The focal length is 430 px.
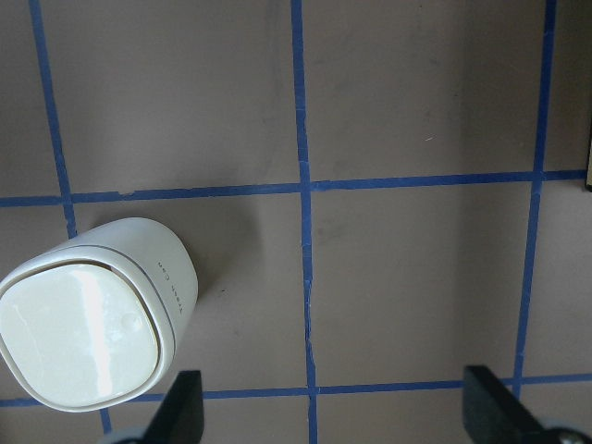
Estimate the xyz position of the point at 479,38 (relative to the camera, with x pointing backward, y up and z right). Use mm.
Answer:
(-399, 169, 166)

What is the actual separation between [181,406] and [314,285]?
1.129 feet

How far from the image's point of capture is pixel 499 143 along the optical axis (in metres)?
0.424

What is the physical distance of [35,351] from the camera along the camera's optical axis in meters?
0.328

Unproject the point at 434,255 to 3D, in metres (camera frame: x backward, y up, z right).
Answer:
(-0.453, -0.039, 0.141)

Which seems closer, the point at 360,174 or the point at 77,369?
the point at 77,369

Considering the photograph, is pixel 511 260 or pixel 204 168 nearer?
pixel 204 168

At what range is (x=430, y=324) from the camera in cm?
47.4

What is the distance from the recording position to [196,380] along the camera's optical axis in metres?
0.136

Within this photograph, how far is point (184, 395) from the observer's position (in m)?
0.125

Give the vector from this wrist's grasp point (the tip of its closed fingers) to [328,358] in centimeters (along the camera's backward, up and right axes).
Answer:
(-32.3, -9.7, 2.0)

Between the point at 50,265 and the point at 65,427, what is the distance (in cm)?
30.9

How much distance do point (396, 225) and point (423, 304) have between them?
3.81 inches

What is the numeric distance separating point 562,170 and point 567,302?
14.9cm

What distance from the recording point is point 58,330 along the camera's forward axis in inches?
12.69

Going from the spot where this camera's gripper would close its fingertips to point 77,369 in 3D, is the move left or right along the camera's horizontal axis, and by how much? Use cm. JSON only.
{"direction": "left", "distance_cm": 18.6}

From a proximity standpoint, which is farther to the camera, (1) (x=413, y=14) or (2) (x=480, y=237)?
(2) (x=480, y=237)

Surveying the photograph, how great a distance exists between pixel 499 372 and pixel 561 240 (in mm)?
166

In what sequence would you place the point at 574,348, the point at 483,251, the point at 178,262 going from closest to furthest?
the point at 178,262
the point at 483,251
the point at 574,348

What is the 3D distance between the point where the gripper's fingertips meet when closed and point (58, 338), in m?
0.258

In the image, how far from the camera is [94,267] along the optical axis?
308mm

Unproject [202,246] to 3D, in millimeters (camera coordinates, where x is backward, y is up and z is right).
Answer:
(-448, -29, -104)

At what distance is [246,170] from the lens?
42.8 centimetres

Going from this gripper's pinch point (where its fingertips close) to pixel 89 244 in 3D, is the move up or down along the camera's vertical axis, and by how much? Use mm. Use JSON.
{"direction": "up", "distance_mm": 41}

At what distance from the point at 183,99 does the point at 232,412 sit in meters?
0.354

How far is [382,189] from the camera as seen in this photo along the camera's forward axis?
43.5 cm

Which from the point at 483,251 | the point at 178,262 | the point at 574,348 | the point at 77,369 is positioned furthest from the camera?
the point at 574,348
